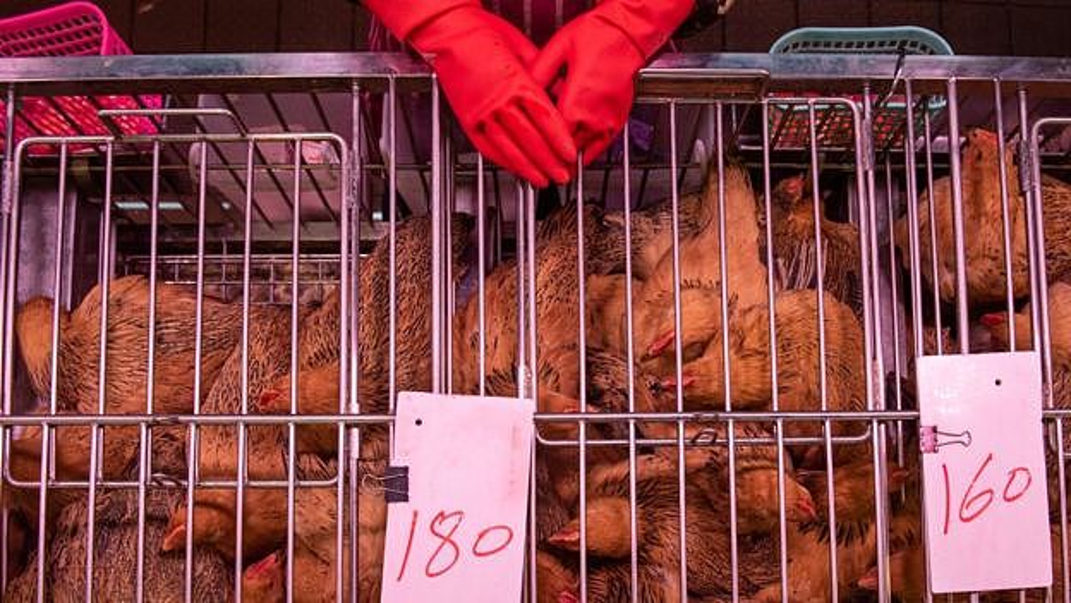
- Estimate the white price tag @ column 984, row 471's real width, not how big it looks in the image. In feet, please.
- 0.4 ft
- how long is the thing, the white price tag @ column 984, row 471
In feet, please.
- 0.8 ft
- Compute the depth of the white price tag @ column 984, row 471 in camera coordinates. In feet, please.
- 6.0 ft
